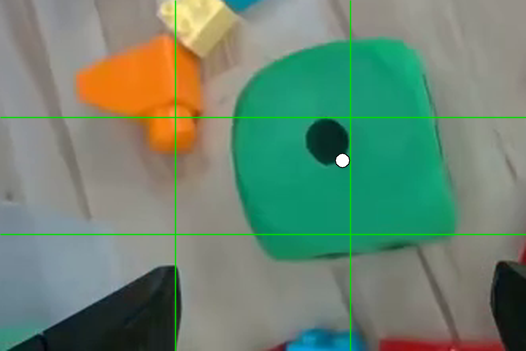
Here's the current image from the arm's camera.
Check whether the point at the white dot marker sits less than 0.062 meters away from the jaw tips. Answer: No
